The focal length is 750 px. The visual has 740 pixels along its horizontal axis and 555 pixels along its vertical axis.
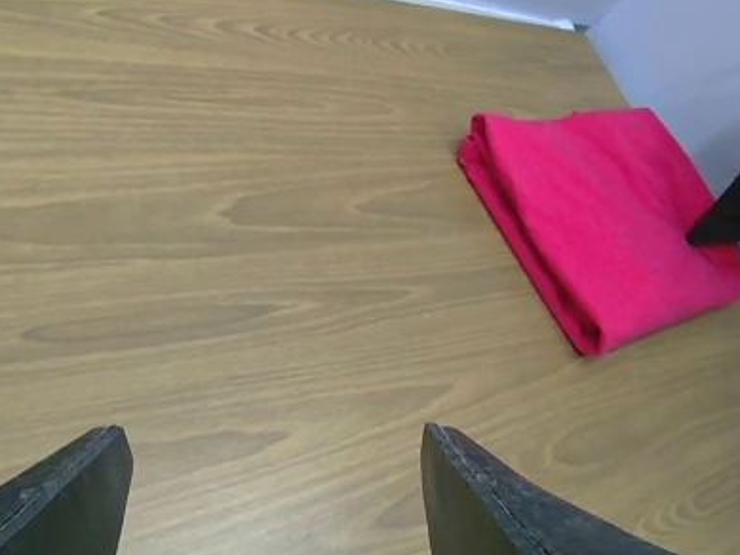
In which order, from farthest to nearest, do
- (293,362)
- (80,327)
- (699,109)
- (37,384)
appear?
(699,109) > (293,362) > (80,327) > (37,384)

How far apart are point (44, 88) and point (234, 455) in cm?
25.7

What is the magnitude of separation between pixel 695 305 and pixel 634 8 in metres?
0.399

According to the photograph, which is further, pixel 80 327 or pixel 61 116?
pixel 61 116

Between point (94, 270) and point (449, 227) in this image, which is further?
point (449, 227)

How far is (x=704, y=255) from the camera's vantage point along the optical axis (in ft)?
2.354

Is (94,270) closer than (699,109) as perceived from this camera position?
Yes

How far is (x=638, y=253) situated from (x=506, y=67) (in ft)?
0.804

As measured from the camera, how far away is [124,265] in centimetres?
41.7

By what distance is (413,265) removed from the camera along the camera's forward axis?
0.545m

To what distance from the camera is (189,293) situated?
16.94 inches

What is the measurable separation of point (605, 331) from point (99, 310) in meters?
0.371

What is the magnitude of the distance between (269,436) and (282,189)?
185mm

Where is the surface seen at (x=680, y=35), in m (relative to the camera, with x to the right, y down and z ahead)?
(0.331, -0.258, 0.862)

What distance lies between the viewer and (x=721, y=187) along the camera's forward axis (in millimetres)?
834

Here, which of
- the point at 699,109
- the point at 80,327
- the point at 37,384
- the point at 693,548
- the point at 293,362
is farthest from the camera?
the point at 699,109

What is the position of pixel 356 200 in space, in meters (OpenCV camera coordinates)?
(-0.011, -0.054, 0.550)

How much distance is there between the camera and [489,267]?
0.588 meters

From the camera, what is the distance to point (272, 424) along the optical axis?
16.19 inches

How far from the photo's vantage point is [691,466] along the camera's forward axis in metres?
0.586

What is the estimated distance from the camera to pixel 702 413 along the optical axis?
2.076ft

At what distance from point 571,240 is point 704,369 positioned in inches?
7.06

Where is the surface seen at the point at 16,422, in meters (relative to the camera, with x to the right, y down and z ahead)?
(-0.169, 0.069, 0.337)
